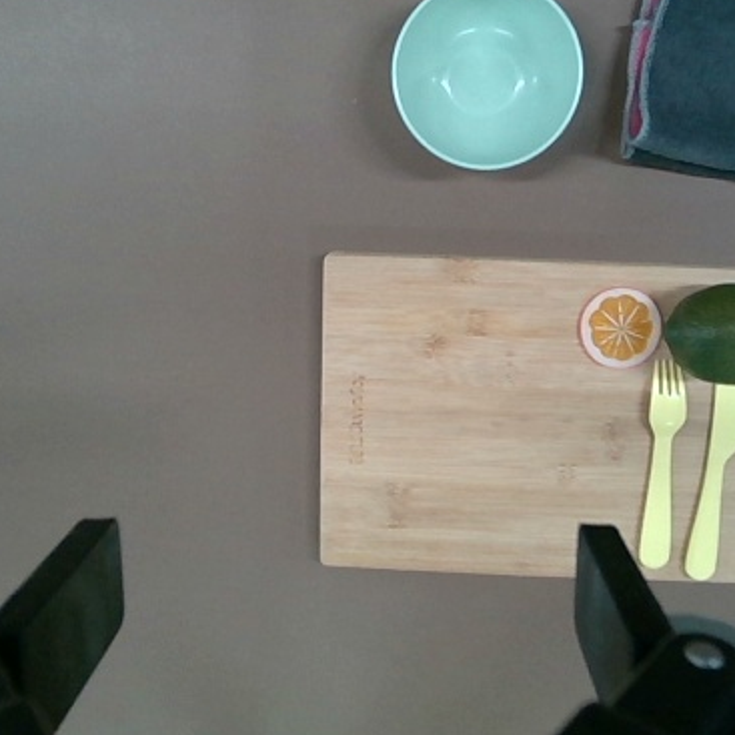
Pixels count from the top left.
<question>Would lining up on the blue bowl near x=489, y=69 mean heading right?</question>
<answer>yes</answer>
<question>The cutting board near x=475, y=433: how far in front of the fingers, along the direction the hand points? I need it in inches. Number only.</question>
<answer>15.2</answer>
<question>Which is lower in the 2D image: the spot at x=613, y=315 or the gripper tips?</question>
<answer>the gripper tips</answer>
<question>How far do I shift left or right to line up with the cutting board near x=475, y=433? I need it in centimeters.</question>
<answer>6.4 right</answer>
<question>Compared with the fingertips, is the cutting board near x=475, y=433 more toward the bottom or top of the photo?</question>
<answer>top</answer>
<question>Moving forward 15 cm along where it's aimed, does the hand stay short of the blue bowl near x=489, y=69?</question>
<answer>yes</answer>
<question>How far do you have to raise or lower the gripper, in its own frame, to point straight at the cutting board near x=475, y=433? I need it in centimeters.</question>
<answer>11.0 down</answer>
